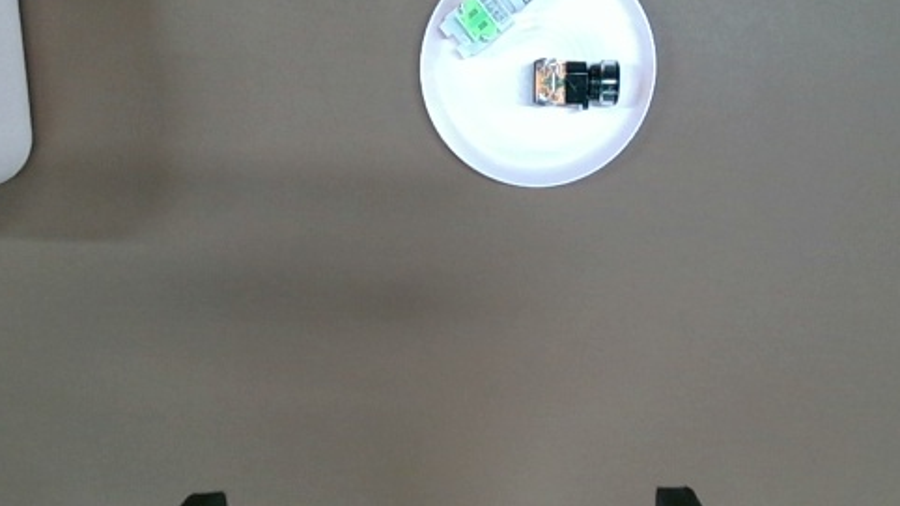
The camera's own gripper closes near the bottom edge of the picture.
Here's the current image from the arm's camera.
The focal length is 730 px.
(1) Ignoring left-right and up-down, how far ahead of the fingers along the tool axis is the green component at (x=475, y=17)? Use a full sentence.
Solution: In the gripper's forward direction, the gap from the tips to the green component at (x=475, y=17) measures 40.6 cm.
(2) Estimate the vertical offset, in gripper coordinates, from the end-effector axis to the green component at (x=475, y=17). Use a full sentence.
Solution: The gripper's vertical error to the green component at (x=475, y=17), expressed in its own frame, is 18.2 cm up.
